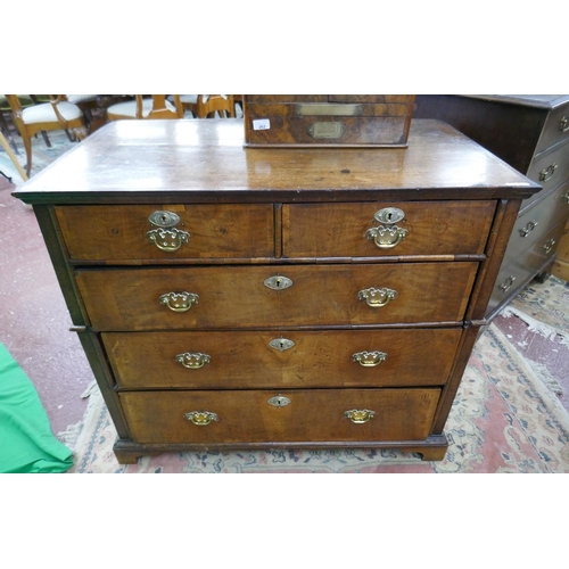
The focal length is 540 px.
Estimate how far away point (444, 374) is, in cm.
130.3
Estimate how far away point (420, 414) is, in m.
1.381
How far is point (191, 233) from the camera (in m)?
1.078
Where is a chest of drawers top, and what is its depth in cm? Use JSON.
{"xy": [265, 170], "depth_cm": 111.5}
